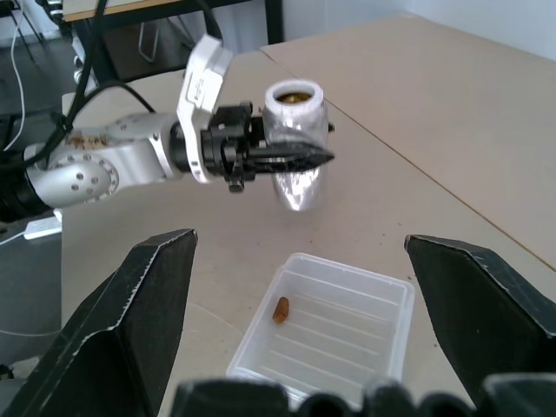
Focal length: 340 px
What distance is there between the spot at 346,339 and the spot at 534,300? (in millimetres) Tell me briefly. Around 216 millimetres.
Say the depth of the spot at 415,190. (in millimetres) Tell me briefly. Estimated at 379 millimetres.
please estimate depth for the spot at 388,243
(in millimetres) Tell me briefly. Roughly 326 millimetres from the viewpoint.
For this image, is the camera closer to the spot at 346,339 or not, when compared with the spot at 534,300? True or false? False
